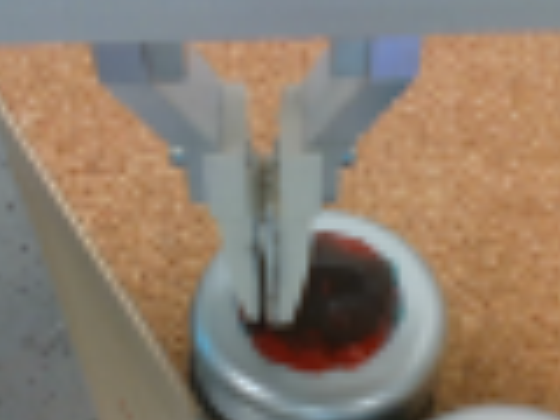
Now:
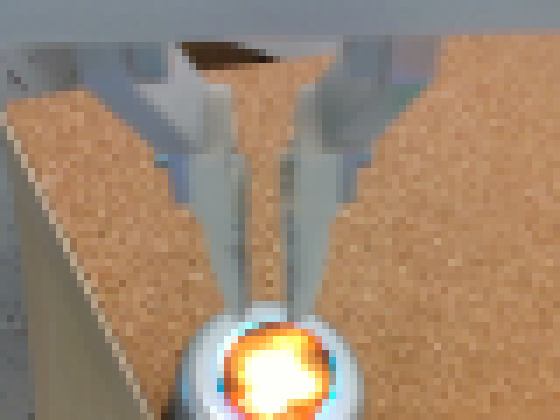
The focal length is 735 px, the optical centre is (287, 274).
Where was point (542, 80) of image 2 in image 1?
out of view
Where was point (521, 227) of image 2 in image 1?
out of view
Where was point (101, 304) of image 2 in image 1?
[102, 252]
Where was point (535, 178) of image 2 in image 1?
out of view
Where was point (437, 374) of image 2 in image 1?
[540, 278]
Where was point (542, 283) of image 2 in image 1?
out of view
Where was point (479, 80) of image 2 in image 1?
out of view
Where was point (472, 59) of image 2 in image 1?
out of view
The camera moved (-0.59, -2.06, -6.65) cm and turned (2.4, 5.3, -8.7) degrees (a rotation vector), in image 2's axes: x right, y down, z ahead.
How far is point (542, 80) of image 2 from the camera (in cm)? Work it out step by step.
In image 1: out of view, so can't triangulate
Depth by eye ≈ 46.9 cm
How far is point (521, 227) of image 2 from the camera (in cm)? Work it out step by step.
In image 1: out of view, so can't triangulate
Depth by eye ≈ 38.2 cm
